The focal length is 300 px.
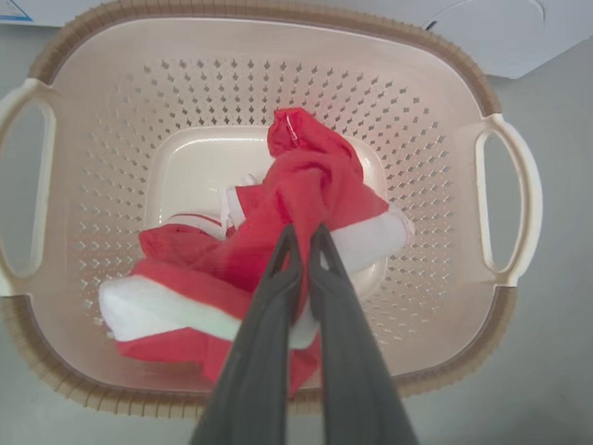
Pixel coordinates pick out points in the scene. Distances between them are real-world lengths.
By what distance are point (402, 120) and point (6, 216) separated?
38.3cm

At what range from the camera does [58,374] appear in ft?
0.493

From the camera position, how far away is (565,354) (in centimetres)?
37.7

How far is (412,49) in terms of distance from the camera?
21.6 cm

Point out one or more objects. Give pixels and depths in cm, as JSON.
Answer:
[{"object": "cream perforated plastic basket", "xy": [101, 123], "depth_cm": 21.8}]

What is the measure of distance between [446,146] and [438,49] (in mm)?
80

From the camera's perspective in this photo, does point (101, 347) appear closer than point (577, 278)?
Yes

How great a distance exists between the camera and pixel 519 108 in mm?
391

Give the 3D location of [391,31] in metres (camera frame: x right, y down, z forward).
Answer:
(0.067, -0.135, 0.206)

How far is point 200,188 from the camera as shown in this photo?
1.082 feet

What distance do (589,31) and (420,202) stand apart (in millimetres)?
230

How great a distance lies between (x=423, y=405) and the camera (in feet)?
1.171

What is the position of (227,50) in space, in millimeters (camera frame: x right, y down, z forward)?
(-53, -131, 230)

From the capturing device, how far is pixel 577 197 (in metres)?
0.392

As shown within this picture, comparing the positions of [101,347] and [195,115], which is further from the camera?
[195,115]

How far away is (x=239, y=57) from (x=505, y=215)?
35.8 centimetres

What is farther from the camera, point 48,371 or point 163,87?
point 163,87

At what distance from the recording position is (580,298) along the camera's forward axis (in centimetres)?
38.3
